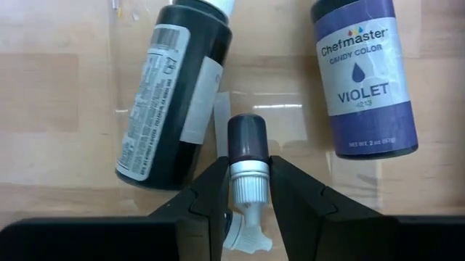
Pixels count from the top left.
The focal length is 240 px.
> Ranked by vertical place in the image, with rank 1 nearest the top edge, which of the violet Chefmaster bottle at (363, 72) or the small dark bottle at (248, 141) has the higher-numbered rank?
The small dark bottle.
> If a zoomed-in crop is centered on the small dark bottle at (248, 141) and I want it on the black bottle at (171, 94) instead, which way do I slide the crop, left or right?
Left.
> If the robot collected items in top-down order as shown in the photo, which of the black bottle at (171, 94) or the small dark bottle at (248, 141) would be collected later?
The small dark bottle.
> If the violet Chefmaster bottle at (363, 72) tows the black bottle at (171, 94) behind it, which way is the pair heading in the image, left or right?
Right.
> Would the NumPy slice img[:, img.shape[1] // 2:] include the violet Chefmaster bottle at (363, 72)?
Yes.
